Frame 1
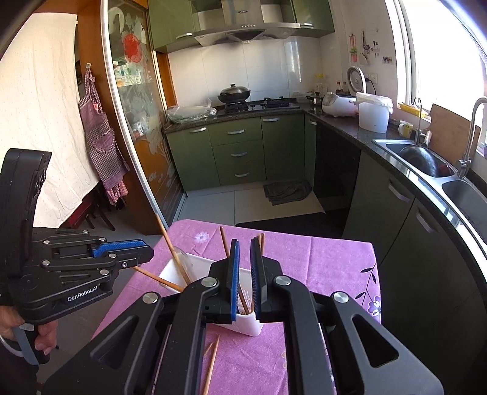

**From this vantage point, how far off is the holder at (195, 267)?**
26.3 cm

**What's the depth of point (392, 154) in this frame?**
59.3 cm

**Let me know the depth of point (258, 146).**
168.1 cm

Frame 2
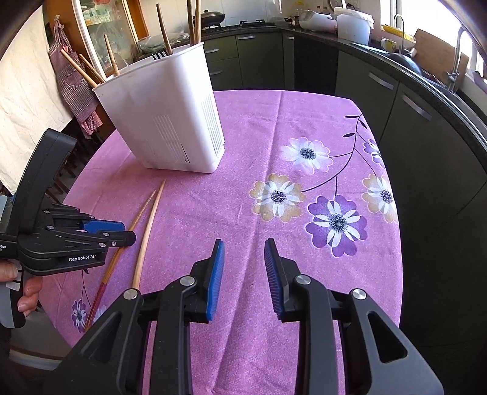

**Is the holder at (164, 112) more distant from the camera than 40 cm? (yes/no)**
no

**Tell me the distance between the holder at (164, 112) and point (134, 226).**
14.5 cm

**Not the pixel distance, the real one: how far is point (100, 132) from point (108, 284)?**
150.5 cm

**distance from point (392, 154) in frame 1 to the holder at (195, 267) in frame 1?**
84.3 cm

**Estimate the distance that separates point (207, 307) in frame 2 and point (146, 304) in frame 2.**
2.9 cm

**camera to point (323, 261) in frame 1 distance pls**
38.7 cm

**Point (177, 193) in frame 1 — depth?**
181.3 cm

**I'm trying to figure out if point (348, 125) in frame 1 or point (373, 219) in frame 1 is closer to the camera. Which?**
point (373, 219) in frame 1

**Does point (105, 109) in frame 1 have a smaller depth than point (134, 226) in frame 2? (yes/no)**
no

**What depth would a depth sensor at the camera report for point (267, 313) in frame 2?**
14.3 cm

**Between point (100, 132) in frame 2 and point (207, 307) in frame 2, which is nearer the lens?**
point (207, 307) in frame 2

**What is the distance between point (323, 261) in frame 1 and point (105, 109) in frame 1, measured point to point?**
140.9 cm

